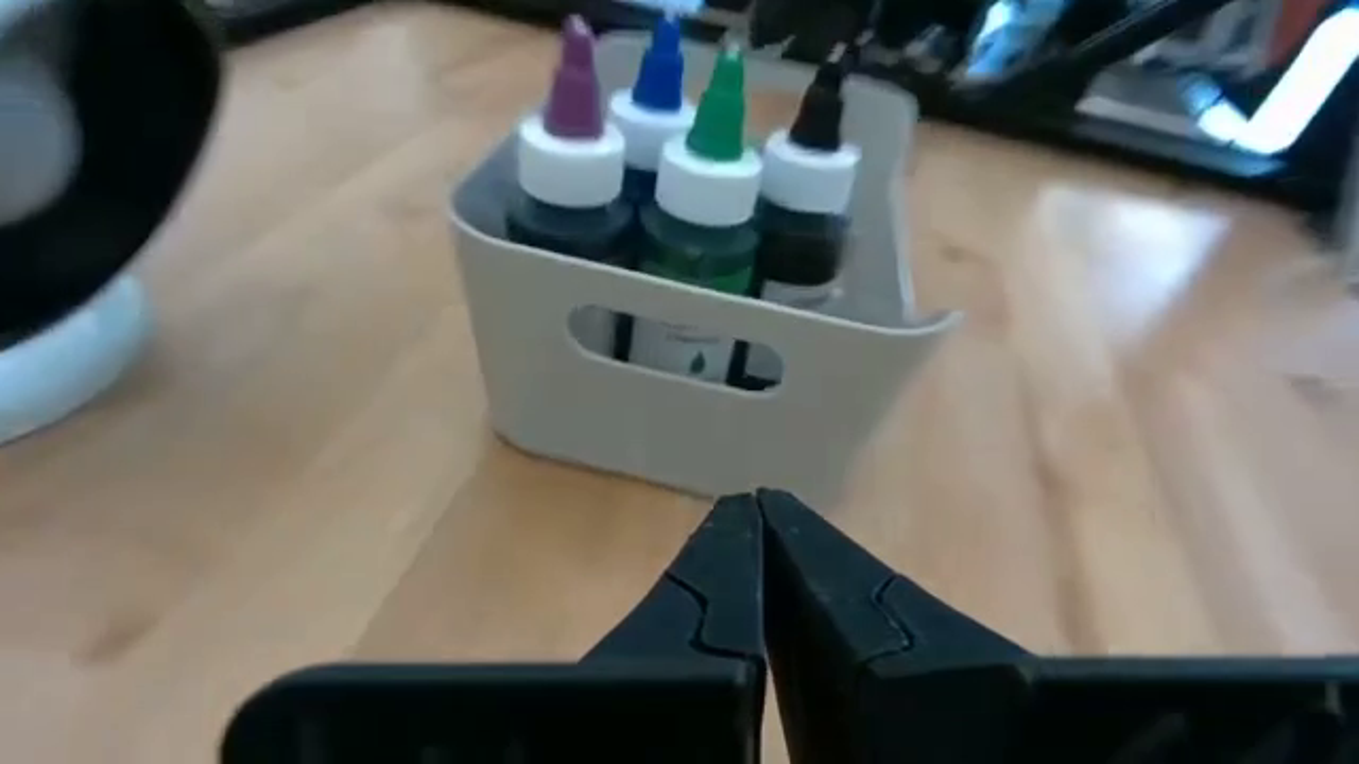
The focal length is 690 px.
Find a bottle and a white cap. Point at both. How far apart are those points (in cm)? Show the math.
Bottle: pixel (701, 236), depth ≈ 18.0 cm
White cap: pixel (568, 166), depth ≈ 17.2 cm
Gap across the image ≈ 3.7 cm
Depth gap = 18.0 − 17.2 = 0.8 cm
Total distance = √(gap across the image² + depth gap²) = √(3.7² + 0.8²) = 3.8 cm
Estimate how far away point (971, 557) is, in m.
0.23
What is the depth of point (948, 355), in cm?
30.7
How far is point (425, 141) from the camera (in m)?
0.39
